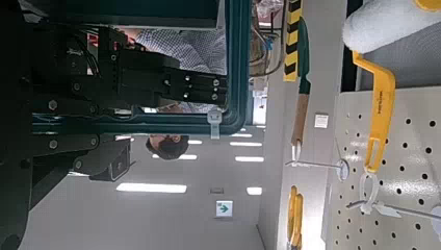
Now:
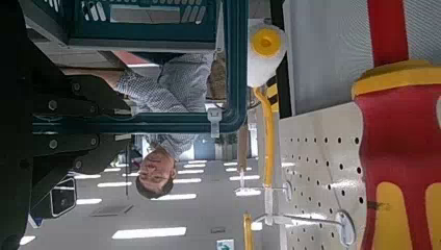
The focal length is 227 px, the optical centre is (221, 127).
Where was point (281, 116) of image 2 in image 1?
[343, 89]
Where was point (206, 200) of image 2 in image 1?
[206, 162]
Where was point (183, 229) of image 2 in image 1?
[184, 187]
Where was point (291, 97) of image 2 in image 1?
[358, 68]
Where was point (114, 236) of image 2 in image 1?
[118, 188]
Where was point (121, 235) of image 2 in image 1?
[124, 188]
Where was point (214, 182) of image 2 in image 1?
[215, 146]
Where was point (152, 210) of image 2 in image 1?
[154, 167]
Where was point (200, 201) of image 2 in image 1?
[200, 162]
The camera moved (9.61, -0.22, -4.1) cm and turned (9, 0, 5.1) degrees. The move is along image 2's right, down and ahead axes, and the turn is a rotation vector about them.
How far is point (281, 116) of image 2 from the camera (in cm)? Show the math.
Match in image 1: (343, 89)
Lens distortion: small
Corrected for the turn = (343, 89) rotated by (-9, 0, -5.1) degrees = (339, 115)
Parallax in x = 339 - 281 = 58 px
Pixels from centre = 339 - 221 = 118 px
Depth = (focal length * move right - pixels from centre * move ahead) / parallax = (227 * 9.61 - 118 * (-4.1)) / 58 = (2181.47 - (-483.8)) / 58 = 2665.27 / 58 = 46.0 cm
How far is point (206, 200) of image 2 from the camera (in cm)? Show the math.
Match in image 1: (206, 162)
Lens distortion: small
Corrected for the turn = (206, 162) rotated by (-9, 0, -5.1) degrees = (210, 201)
Parallax in x = 210 - 206 = 4 px, too small to triangulate
Depth by eye ~ 368.8 cm
